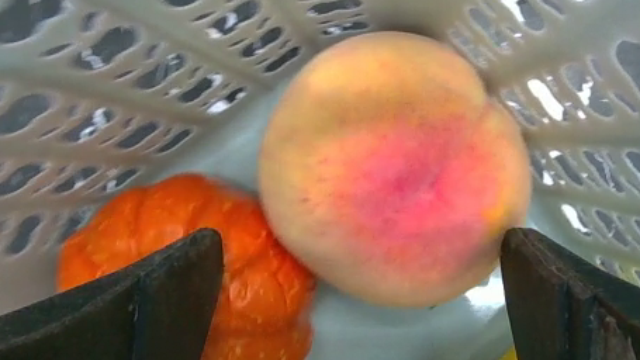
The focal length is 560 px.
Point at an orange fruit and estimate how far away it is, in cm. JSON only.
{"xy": [229, 284], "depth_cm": 15.4}
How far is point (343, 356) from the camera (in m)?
0.20
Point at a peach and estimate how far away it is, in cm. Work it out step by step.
Pixel: (391, 163)
Edges: (330, 283), (459, 56)
Apparent span = sqrt((459 - 330)^2 + (283 - 56)^2) = 261 px
Actual span ≈ 7.1 cm
Depth = focal length * actual span / apparent span = 560 * 7.1 / 261 = 15.2 cm
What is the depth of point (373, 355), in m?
0.21
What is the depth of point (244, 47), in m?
0.14
